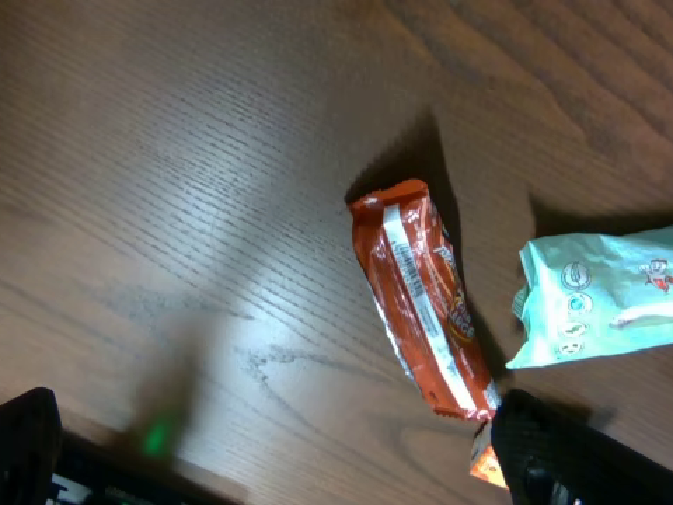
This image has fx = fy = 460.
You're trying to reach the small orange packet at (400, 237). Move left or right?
Right.
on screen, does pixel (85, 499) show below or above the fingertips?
Below.
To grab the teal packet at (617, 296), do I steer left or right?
Right.
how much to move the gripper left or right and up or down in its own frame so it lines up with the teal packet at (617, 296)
6.4 inches right; 1.6 inches down.
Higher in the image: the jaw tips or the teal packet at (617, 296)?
The teal packet at (617, 296).
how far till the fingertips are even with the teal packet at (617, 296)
4.4 inches.
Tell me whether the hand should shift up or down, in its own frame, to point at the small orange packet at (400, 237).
Down.
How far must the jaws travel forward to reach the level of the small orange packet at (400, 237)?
5.6 inches.
